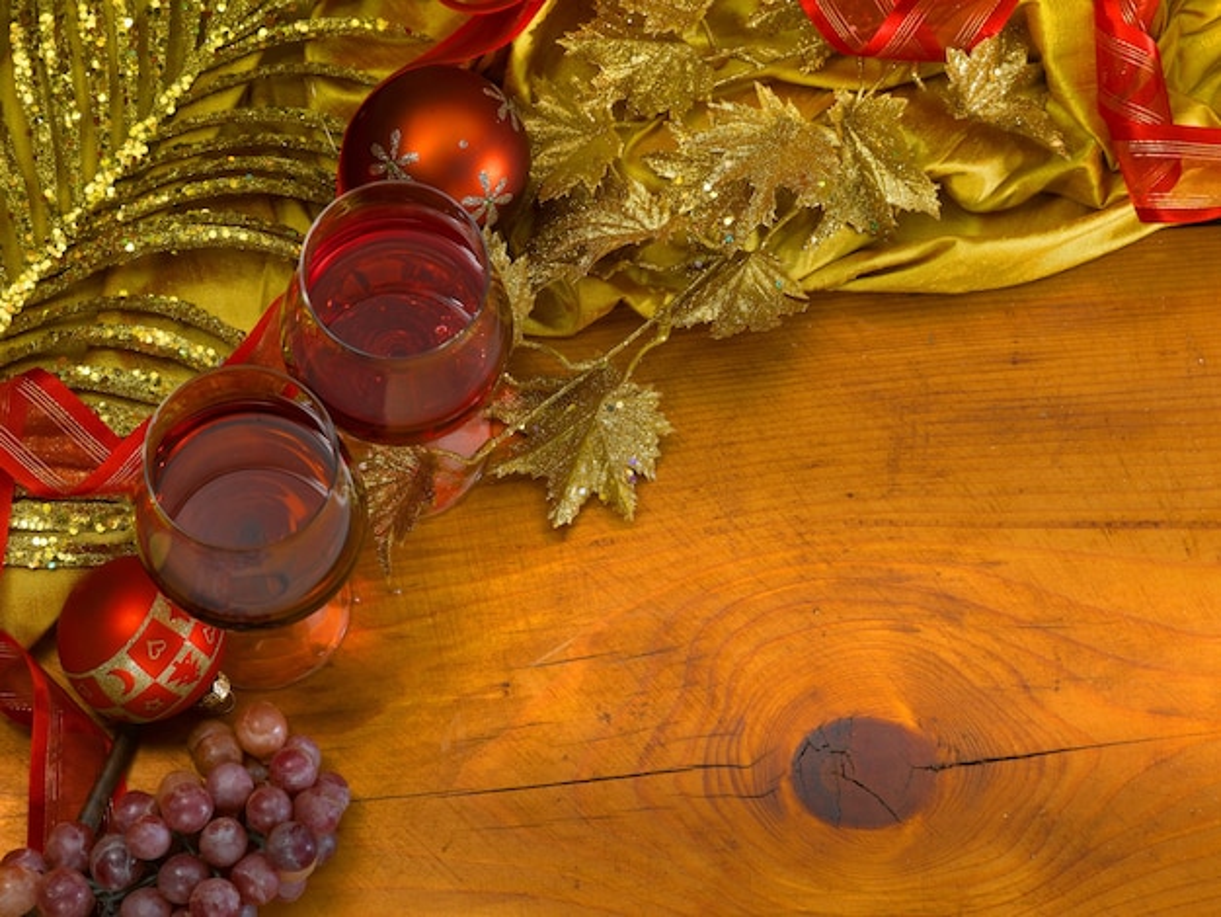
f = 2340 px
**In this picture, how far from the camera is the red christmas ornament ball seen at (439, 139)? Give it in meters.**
0.871 m.

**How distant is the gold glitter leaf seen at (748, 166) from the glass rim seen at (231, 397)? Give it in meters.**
0.219 m.

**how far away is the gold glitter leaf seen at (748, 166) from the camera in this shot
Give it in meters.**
0.888 m.

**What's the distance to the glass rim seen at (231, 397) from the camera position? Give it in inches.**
31.9 in.

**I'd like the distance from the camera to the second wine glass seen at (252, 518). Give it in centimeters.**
82.4 cm.

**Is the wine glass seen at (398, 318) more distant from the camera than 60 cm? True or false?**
True.

